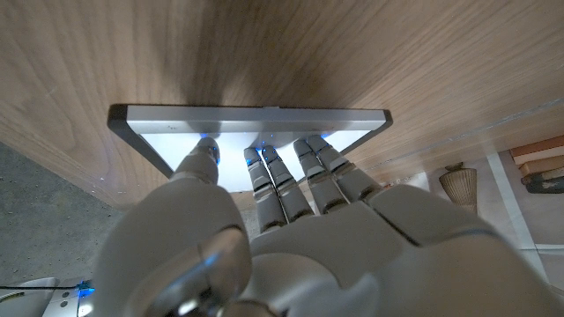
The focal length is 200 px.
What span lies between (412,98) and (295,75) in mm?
115

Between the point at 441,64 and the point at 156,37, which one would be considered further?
the point at 441,64

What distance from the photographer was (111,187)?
0.937 ft

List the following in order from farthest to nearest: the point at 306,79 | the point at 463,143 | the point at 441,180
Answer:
the point at 441,180 → the point at 463,143 → the point at 306,79

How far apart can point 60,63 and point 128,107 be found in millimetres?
34

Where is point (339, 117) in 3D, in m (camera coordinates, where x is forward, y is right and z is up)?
(0.149, 0.047, 0.032)

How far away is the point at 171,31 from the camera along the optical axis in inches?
3.45

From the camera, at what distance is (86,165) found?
0.666 ft

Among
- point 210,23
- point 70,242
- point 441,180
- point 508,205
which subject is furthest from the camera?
point 70,242

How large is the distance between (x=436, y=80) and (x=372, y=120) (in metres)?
0.051

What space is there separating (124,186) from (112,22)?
272mm

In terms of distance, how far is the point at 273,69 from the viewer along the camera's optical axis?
11.5 centimetres

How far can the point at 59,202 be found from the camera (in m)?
0.826

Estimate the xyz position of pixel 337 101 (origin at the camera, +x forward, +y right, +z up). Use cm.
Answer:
(15.1, 4.6, 4.4)

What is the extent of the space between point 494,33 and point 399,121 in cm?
9.6

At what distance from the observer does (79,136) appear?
153 millimetres

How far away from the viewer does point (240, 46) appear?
9.8 cm

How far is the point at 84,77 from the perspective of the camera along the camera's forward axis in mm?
104

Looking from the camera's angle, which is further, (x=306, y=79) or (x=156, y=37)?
(x=306, y=79)

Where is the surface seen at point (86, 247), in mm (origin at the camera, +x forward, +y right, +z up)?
(808, -787, -320)

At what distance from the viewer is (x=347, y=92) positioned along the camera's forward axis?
146 mm

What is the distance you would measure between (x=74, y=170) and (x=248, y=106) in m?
0.218

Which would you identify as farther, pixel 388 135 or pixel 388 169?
pixel 388 169
